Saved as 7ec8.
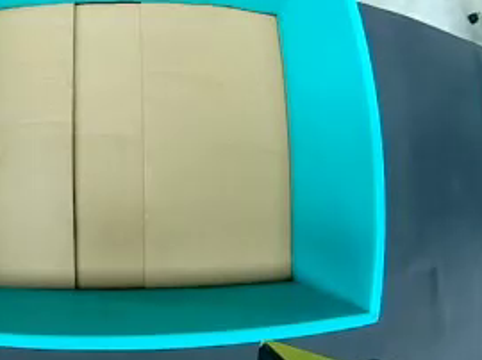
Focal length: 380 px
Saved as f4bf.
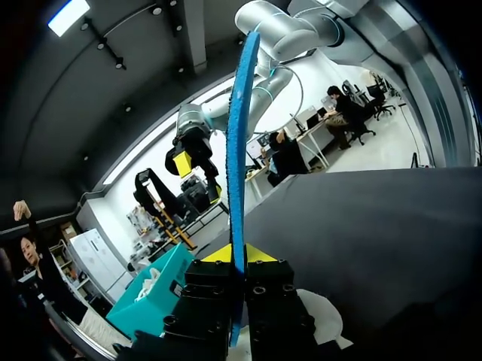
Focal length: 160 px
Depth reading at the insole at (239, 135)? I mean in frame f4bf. approximately 7.3 cm
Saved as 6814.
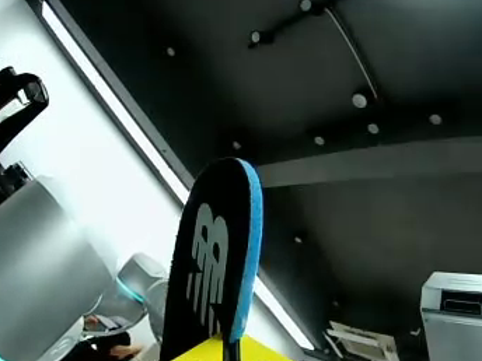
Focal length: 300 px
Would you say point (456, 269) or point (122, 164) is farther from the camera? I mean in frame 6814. point (122, 164)
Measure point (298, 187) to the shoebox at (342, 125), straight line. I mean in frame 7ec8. approximately 9.3 cm
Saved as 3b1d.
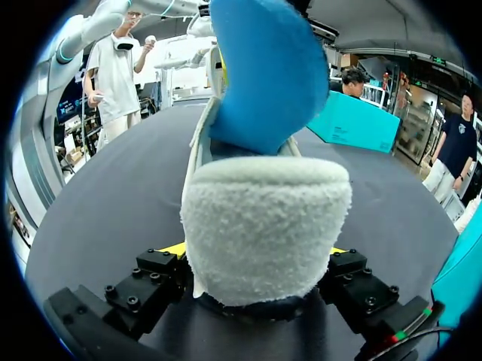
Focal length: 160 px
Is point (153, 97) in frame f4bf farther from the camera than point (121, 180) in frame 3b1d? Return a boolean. true
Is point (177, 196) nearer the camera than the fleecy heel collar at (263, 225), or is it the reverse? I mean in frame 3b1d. the fleecy heel collar at (263, 225)
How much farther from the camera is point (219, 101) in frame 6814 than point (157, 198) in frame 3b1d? 302.3 cm
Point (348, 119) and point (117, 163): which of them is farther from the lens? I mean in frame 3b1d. point (348, 119)
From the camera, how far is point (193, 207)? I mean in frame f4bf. approximately 262.5 cm
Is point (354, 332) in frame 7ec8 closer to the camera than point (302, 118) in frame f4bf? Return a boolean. true
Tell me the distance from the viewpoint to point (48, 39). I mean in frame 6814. approximately 258.6 cm
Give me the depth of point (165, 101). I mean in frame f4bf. approximately 253.4 cm
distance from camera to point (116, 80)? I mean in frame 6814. approximately 270.1 cm
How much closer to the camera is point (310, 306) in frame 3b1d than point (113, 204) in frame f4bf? 275.2 cm
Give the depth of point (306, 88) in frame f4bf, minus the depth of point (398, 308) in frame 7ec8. 283.2 cm
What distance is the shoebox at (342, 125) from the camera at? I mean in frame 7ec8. approximately 29.2 cm
